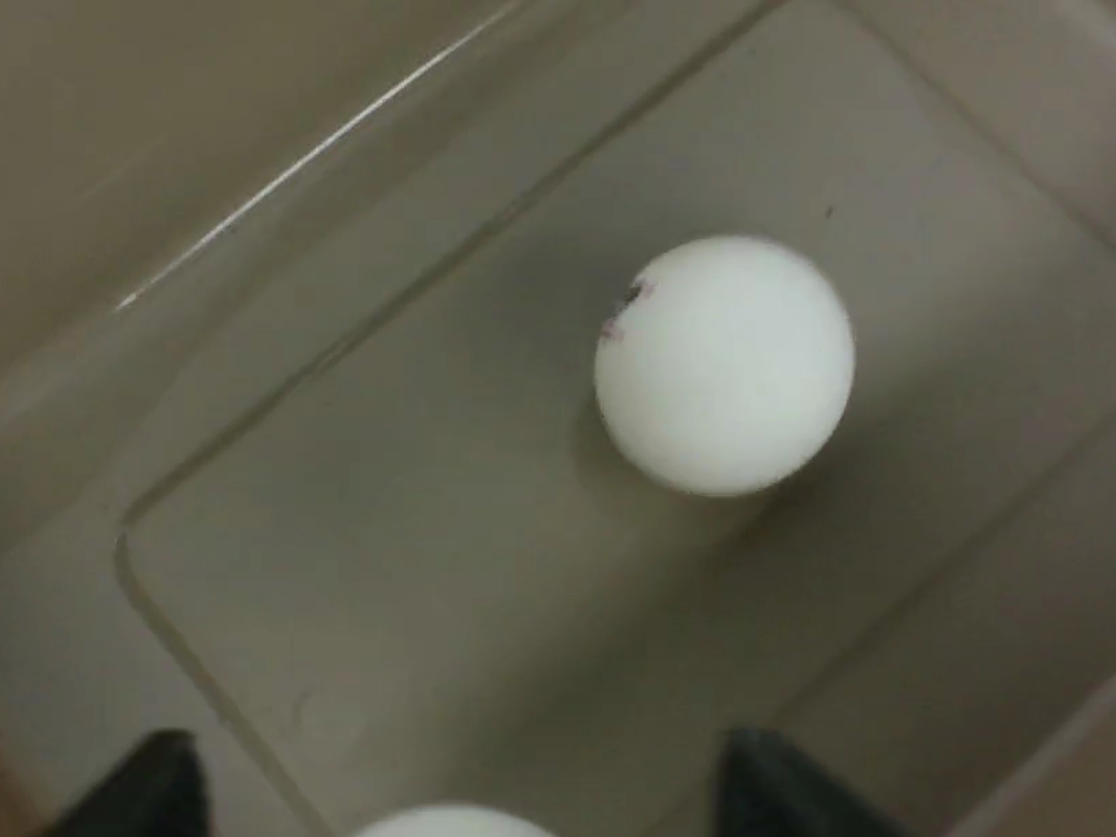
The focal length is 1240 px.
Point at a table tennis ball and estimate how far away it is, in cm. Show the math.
Location: (729, 341)
Opposite edges: (653, 477), (800, 256)
Size in pixels = sqrt((800 - 653)**2 + (477 - 256)**2) = 265 px
Real size ~ 4.3 cm
Depth = focal length * real size / size in pixels = 1240 * 4.3 / 265 = 20.1 cm
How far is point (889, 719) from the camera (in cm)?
21.0
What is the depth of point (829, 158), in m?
0.239
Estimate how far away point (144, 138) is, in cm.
19.9
